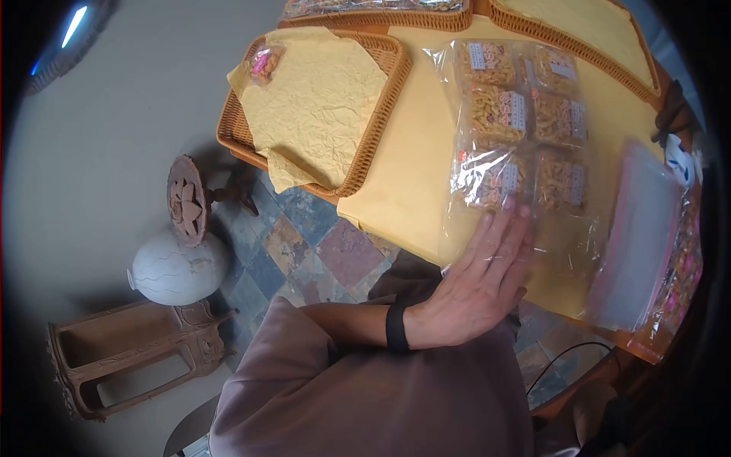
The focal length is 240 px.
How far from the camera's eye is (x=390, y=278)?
47.7 centimetres

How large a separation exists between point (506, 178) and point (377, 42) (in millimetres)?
267

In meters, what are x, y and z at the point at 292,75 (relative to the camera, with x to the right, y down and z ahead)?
(-0.119, -0.260, 0.348)

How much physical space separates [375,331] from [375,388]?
9.0 centimetres

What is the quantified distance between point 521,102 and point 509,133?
0.042 m

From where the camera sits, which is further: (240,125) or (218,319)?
(218,319)

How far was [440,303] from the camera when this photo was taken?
0.228 meters

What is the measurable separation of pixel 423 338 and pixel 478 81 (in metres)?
0.300

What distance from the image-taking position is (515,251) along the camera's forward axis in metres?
0.186

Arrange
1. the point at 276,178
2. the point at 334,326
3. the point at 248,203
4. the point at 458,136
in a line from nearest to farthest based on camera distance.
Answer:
the point at 458,136, the point at 334,326, the point at 276,178, the point at 248,203

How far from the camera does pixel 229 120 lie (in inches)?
16.35

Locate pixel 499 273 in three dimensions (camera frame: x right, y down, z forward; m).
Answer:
(0.131, 0.049, 0.188)

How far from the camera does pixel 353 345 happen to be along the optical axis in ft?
0.917

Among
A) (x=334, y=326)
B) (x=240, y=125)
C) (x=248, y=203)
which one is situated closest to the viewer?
(x=334, y=326)

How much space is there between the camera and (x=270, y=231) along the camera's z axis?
140.8 centimetres

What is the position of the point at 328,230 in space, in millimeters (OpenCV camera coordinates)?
(-167, 49, 1241)

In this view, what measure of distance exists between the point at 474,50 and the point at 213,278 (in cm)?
172.8

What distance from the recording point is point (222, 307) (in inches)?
62.66

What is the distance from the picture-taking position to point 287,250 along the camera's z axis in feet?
4.473

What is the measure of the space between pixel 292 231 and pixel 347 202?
1.061m

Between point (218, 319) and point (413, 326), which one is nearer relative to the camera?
point (413, 326)

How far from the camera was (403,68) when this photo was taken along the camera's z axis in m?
0.273
